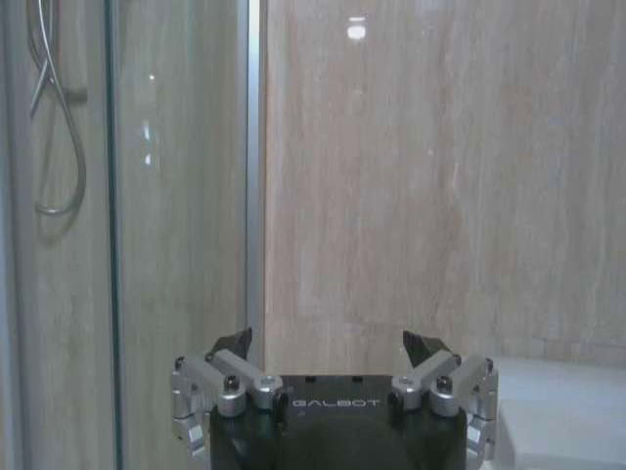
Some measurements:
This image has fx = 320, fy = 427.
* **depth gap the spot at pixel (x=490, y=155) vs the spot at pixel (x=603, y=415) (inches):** 7.7
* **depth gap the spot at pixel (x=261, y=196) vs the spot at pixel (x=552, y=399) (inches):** 8.9
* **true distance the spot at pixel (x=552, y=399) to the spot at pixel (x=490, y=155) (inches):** 13.3
